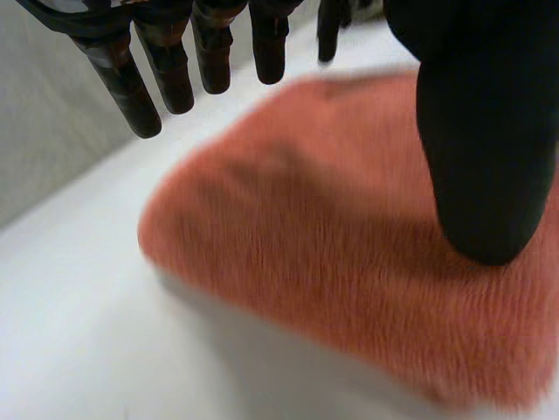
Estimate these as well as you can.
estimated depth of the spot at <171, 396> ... 0.166 m.
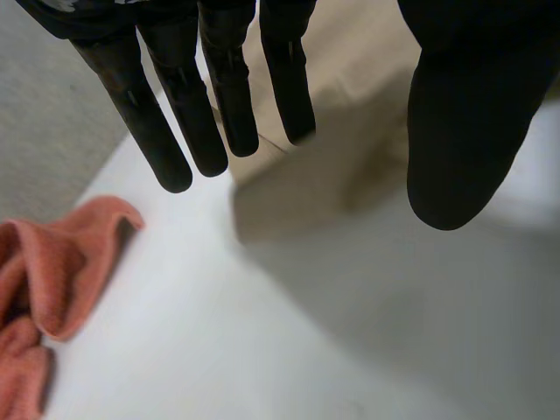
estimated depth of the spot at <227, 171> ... 0.255 m.
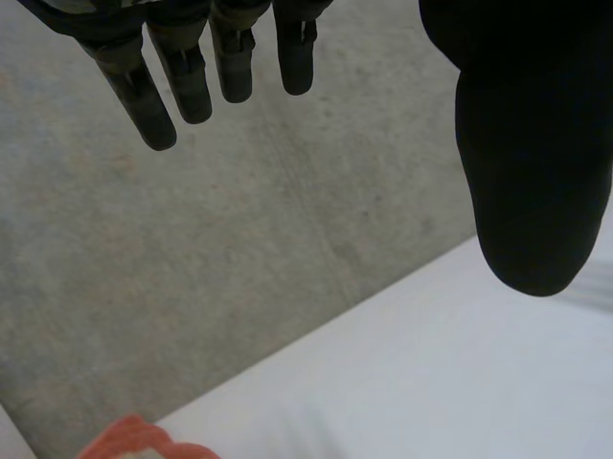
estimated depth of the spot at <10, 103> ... 0.558 m.
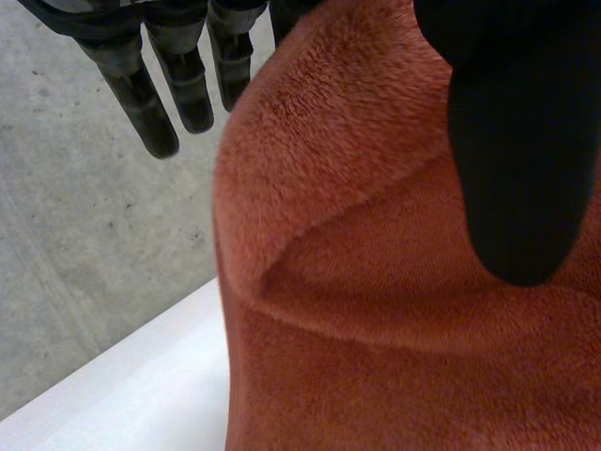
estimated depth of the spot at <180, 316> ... 0.492 m.
